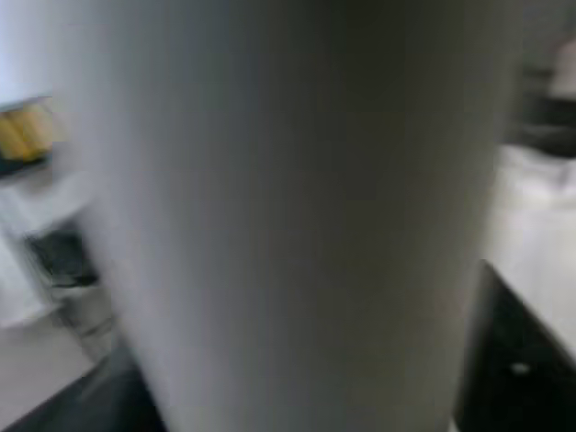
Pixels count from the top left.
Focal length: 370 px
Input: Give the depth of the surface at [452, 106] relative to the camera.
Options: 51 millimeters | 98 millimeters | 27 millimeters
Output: 51 millimeters
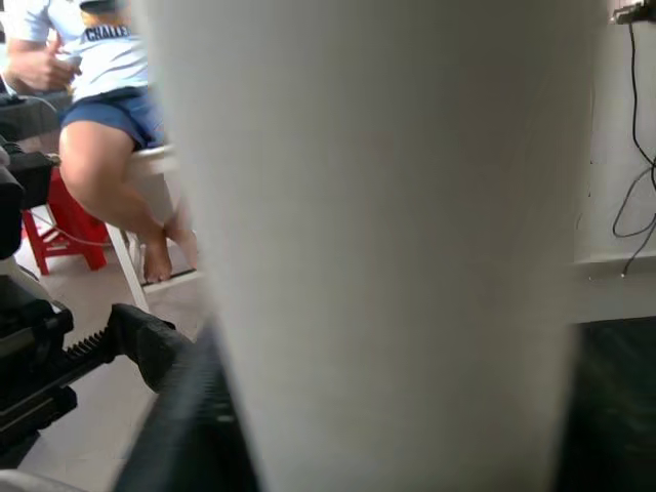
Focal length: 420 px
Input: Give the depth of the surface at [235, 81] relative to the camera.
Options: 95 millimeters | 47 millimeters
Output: 47 millimeters
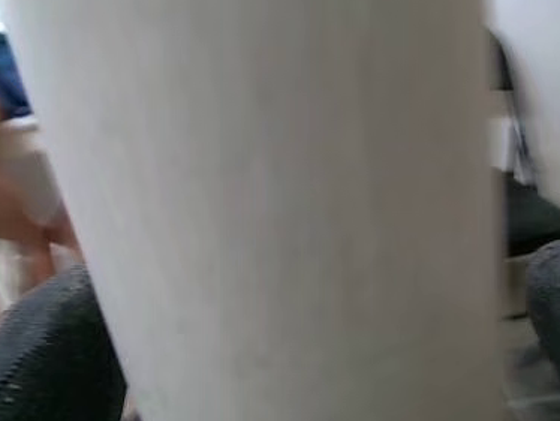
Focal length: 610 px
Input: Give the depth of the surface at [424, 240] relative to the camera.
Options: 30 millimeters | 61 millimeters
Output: 61 millimeters
